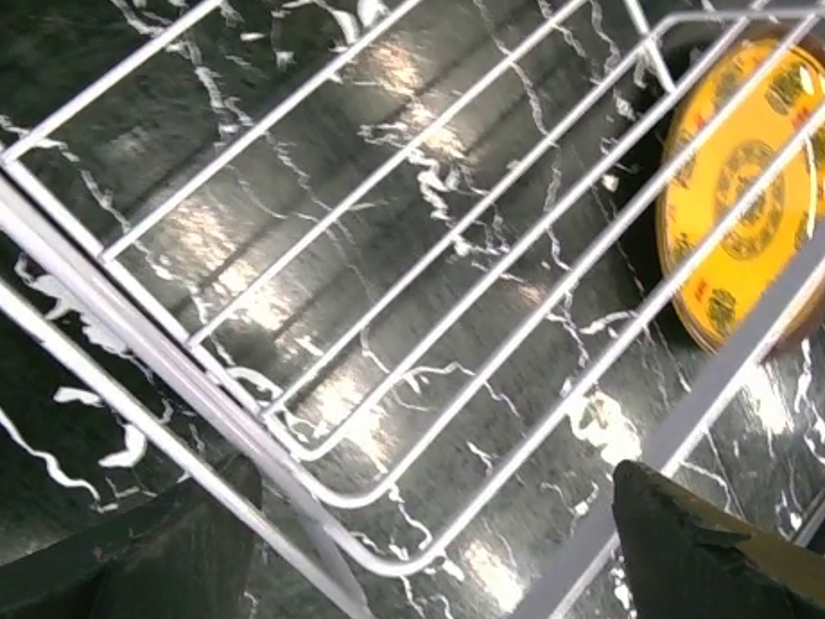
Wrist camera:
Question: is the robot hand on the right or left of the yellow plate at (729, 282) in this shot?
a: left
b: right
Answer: a

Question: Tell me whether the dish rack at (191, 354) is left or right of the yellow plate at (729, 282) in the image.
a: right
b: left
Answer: b

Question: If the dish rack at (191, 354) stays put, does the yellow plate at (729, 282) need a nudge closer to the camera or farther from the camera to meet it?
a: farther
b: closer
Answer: b

